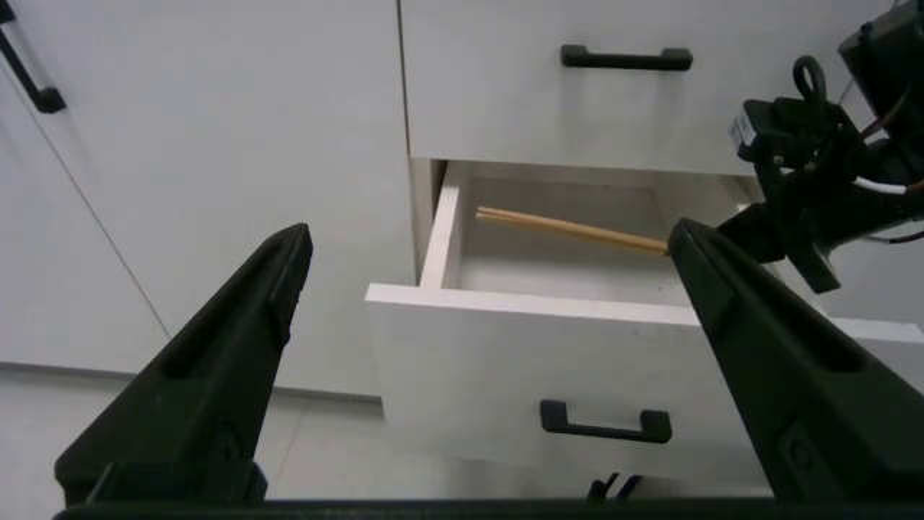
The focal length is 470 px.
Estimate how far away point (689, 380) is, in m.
0.353
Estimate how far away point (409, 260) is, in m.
0.550
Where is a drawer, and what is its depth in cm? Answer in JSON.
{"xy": [506, 107], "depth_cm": 42.5}
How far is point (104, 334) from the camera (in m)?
0.701
